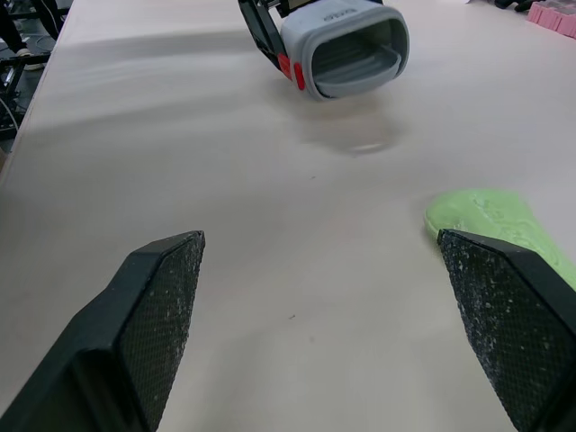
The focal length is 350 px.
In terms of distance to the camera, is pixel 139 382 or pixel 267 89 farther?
pixel 267 89

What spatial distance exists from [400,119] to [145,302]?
9.67 inches

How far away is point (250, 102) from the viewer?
0.943 ft

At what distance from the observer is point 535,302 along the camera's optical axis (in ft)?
0.21

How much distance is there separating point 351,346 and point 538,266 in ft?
0.23

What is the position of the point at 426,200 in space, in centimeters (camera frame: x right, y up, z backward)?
(7.2, 0.9, -18.7)

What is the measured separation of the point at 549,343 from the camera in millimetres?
61

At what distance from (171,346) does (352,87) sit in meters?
0.19

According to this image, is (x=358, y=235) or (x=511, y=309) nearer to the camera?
(x=511, y=309)

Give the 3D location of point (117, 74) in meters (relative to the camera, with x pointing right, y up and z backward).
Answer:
(-0.170, 0.140, -0.343)

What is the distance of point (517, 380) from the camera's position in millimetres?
70

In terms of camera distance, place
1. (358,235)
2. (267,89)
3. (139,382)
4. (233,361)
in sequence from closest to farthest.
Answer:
(139,382) → (233,361) → (358,235) → (267,89)

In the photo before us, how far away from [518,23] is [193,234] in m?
0.52

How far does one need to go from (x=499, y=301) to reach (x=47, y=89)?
1.273 ft

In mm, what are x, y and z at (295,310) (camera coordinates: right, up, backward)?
(2, -36, -135)

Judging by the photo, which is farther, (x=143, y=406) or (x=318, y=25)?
(x=318, y=25)

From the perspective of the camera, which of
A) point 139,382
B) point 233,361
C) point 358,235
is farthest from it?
point 358,235

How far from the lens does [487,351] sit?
0.263ft

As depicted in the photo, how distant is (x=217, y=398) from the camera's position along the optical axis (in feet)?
0.33

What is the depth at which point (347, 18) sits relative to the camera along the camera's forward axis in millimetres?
207

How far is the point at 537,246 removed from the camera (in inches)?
5.96

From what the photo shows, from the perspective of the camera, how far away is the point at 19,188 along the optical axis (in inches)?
8.29

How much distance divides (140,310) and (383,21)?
0.23 metres
